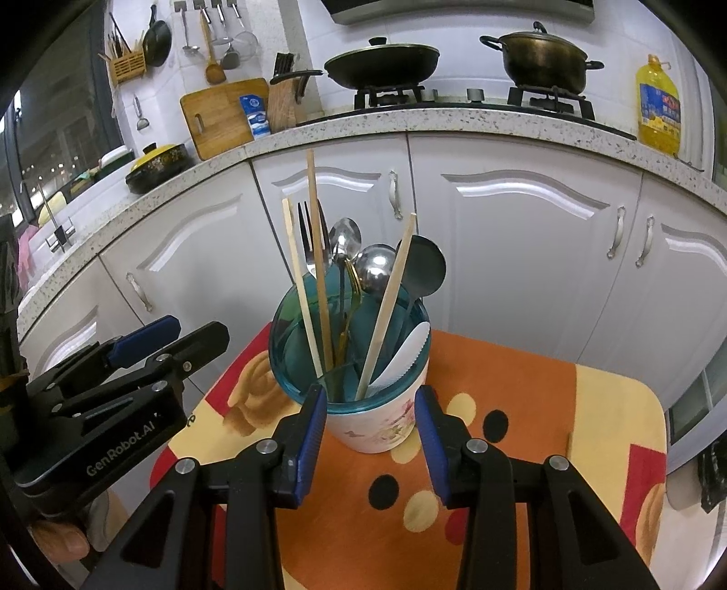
The range from the camera to the desk @ 523,409 is 25.2 centimetres.
The distance from the white plastic knife @ 400,359 to the utensil holder @ 364,409 is 3.8 centimetres.
Along the camera's viewing axis, the point at 244,325 is 78.9 centimetres out.
The steel fork @ 311,262 appears at a camera distance of 22.1 centimetres.
The estimated depth of the point at 600,268 from the camera is 39.5 centimetres.
Of the point at 336,315 and the utensil holder @ 364,409, the more remote from the camera is the point at 336,315.
The 3D distance between the point at 522,433 and the point at 394,218 comes to 48.9 centimetres.
The segment joining the desk @ 523,409 and the steel fork @ 311,262 has a length of 25.4 centimetres.
